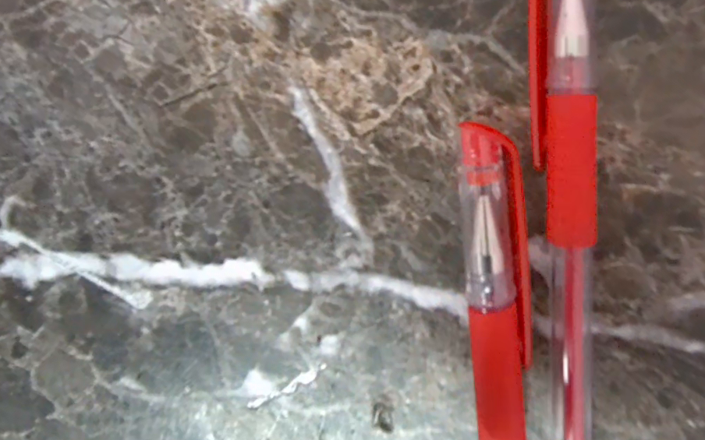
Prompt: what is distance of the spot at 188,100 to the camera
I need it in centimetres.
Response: 13.1 centimetres, roughly.

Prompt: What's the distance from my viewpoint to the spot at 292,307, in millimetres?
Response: About 133 millimetres from the camera.

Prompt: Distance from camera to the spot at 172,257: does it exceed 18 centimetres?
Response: Nope

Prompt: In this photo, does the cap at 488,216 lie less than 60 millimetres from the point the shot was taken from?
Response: Nope

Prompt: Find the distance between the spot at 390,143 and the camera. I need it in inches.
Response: It's roughly 4.7 inches from the lens.

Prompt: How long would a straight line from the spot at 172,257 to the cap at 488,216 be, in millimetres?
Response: Just about 75 millimetres.

